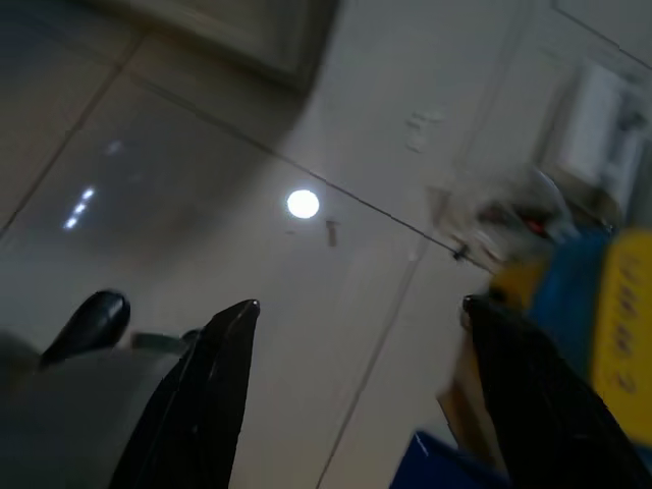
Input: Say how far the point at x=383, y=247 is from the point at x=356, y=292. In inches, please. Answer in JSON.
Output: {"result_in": 3.4}
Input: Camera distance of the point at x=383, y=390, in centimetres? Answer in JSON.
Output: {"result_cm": 63.3}
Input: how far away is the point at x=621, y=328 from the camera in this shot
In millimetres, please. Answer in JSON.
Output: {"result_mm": 400}
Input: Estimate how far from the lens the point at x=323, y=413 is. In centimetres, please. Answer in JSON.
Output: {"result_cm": 61.2}
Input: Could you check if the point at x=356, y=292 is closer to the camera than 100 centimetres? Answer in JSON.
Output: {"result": true}
